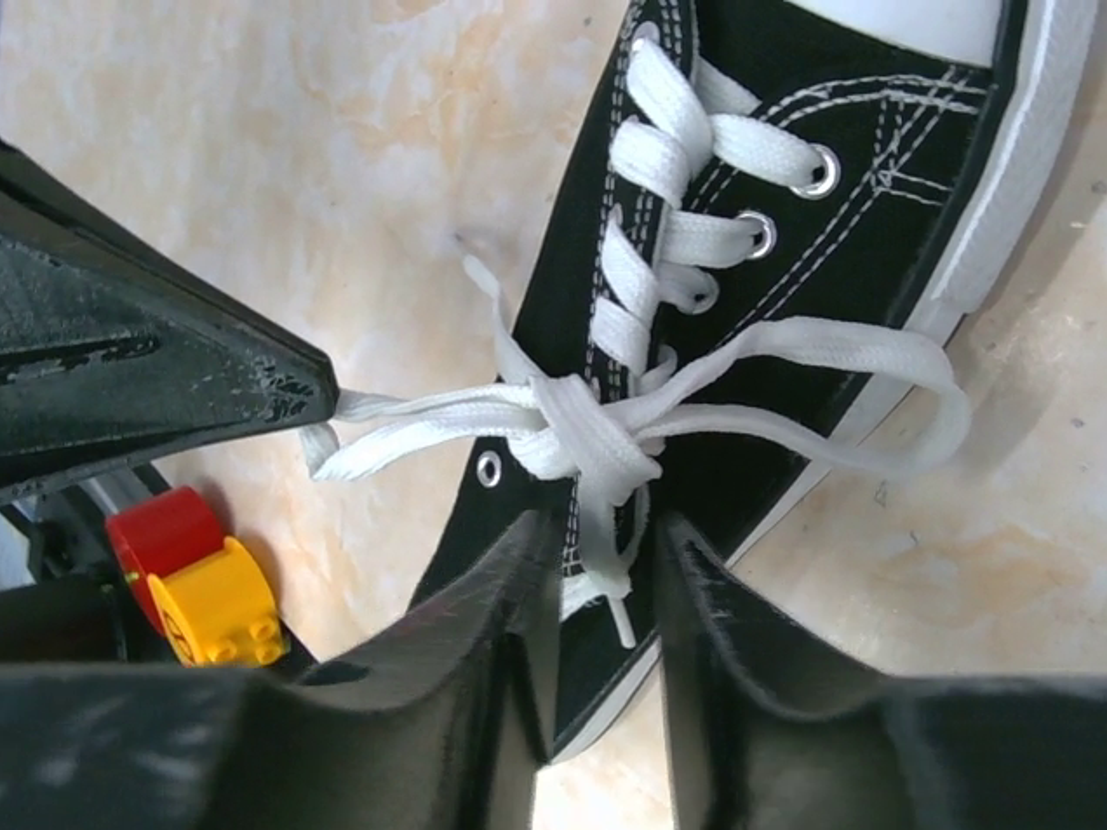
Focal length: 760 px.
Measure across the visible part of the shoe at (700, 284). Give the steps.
Physical size: about 10.1 cm
Endpoints: (564, 180), (935, 464)
Size in pixels = sqrt((935 - 564)^2 + (464 - 180)^2) = 467 px
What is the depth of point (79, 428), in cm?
15.1
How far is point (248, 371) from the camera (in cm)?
15.6
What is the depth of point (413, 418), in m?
0.162
